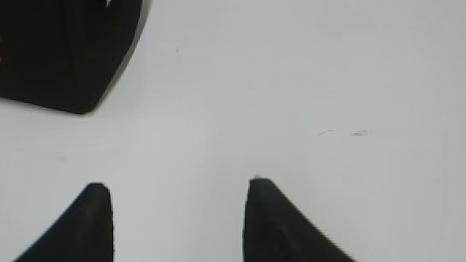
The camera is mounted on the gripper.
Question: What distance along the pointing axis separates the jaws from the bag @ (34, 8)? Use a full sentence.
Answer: The along-axis distance from the fingertips to the bag @ (34, 8) works out to 233 mm.

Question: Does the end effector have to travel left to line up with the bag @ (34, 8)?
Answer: Yes.

